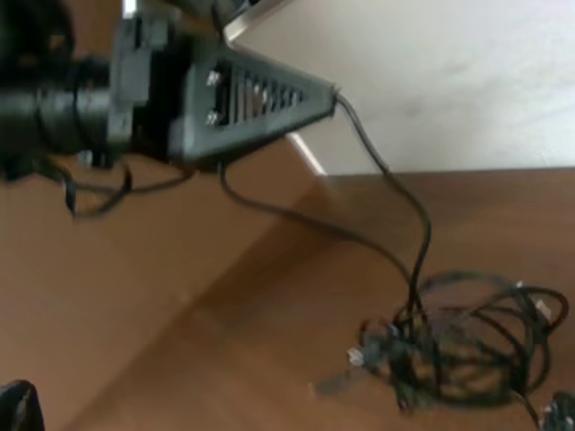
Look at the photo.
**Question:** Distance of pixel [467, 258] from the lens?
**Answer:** 0.643 metres.

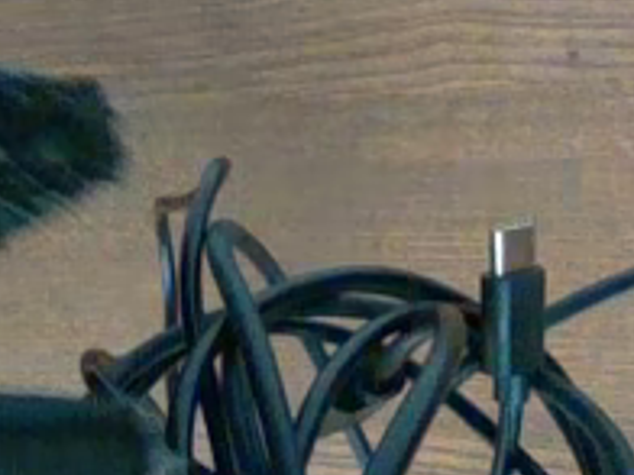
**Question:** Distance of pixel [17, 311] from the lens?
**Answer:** 0.461 metres.

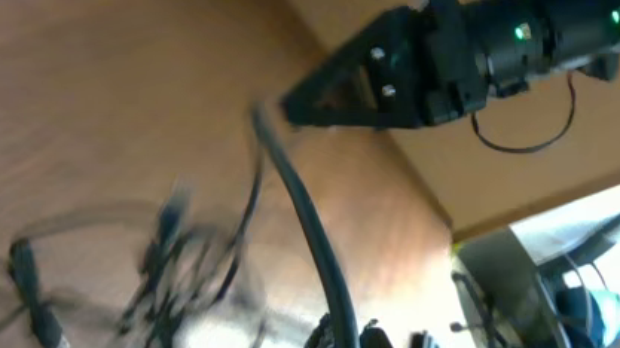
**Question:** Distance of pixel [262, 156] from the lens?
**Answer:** 0.628 metres.

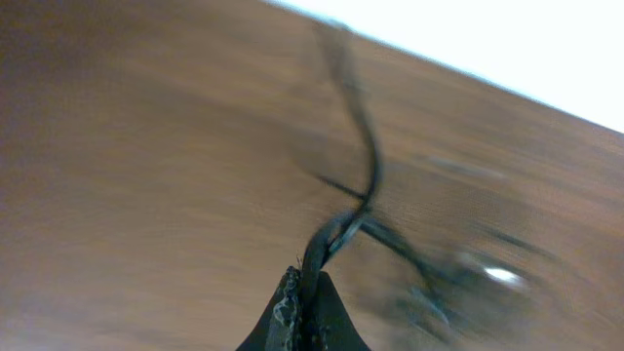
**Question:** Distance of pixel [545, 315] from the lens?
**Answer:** 0.364 metres.

